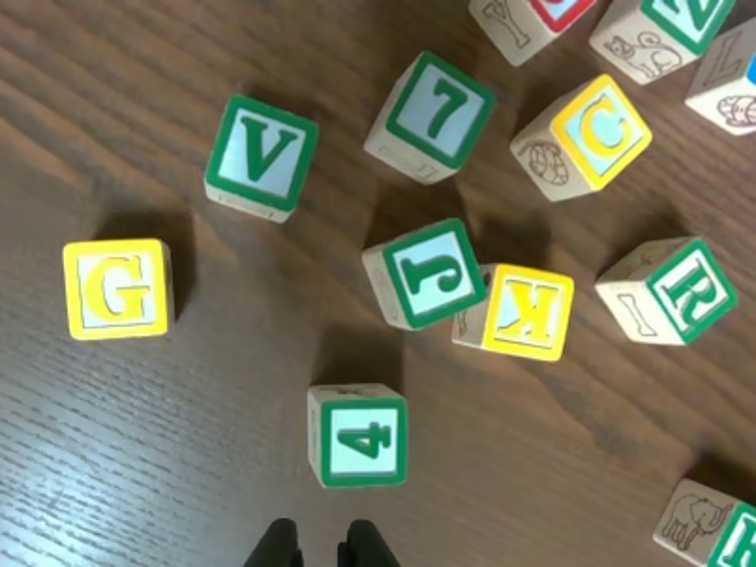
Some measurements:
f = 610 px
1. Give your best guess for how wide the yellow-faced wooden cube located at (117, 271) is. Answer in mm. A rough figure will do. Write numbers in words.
thirty-one millimetres
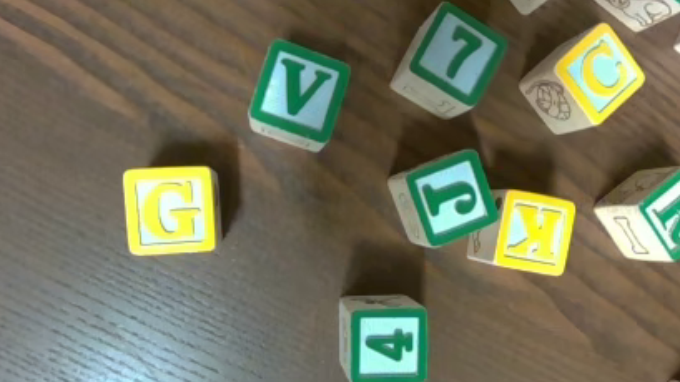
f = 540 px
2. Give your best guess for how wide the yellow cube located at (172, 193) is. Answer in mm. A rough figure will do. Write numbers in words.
thirty-one millimetres
